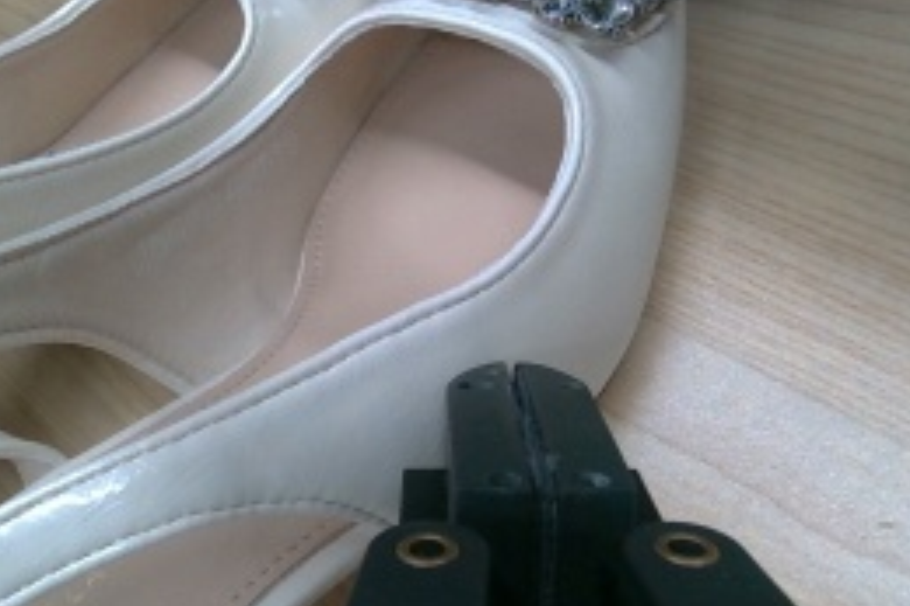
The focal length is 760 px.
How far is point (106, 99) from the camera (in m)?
0.196
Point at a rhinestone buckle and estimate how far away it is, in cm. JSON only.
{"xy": [572, 5], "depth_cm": 13.2}
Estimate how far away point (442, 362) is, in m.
0.113
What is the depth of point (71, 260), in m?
0.114
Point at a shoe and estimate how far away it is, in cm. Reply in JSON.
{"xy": [407, 236], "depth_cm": 16.6}
